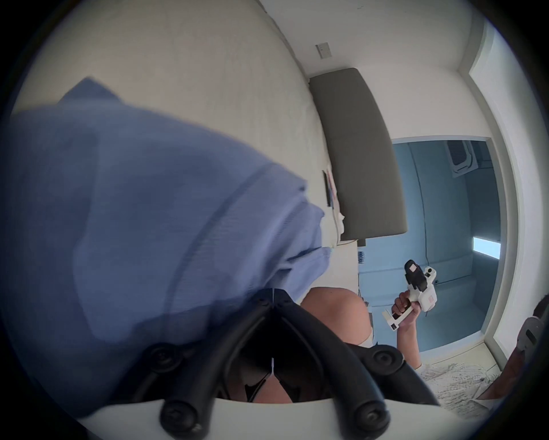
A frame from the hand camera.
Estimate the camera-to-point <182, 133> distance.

about 9.4 cm

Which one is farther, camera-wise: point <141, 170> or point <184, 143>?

point <184, 143>

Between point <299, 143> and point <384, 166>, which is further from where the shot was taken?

point <384, 166>

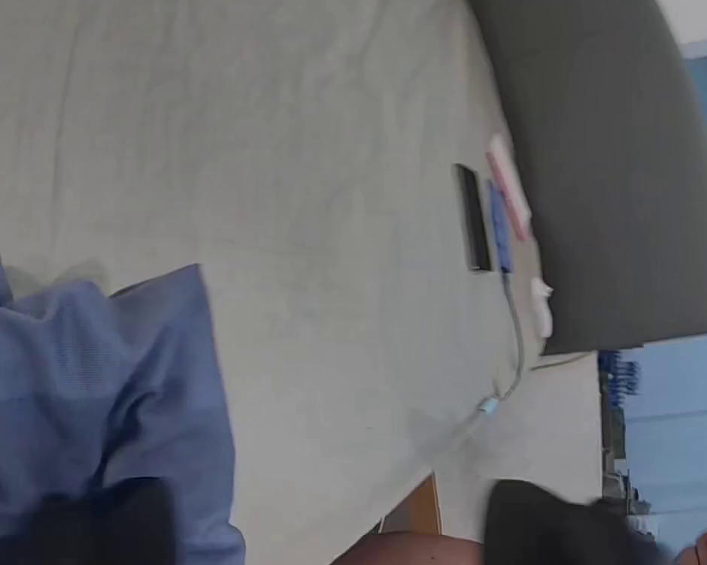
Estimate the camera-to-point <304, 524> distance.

about 23.9 cm

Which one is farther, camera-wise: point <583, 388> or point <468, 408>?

point <583, 388>

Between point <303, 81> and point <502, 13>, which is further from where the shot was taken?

point <502, 13>

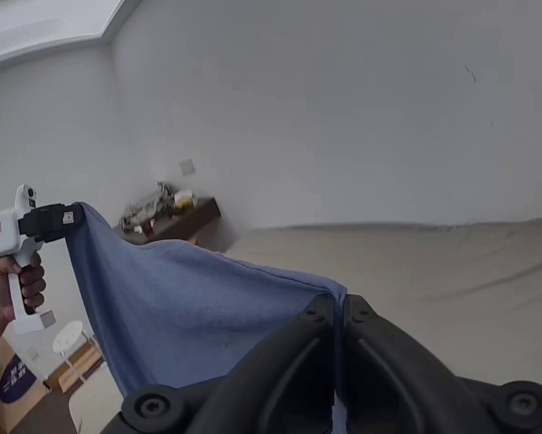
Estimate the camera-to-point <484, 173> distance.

about 79.3 cm

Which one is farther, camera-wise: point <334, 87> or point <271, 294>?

point <334, 87>

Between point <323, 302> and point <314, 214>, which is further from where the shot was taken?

point <314, 214>

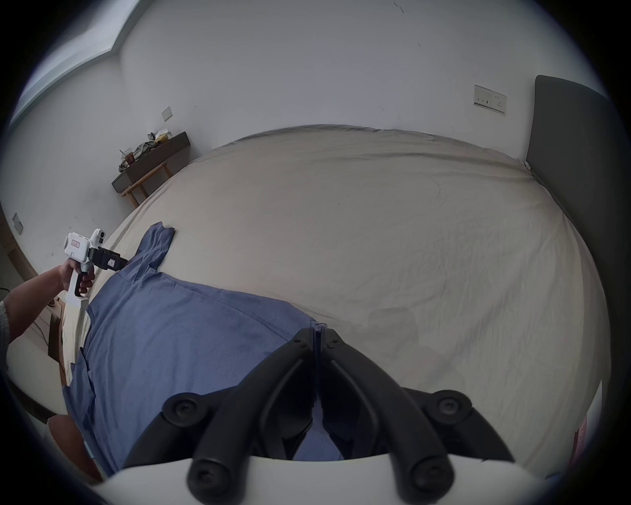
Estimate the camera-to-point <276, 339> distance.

about 19.0 cm

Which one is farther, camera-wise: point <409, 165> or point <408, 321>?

point <409, 165>

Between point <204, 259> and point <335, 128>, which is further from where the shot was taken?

point <335, 128>

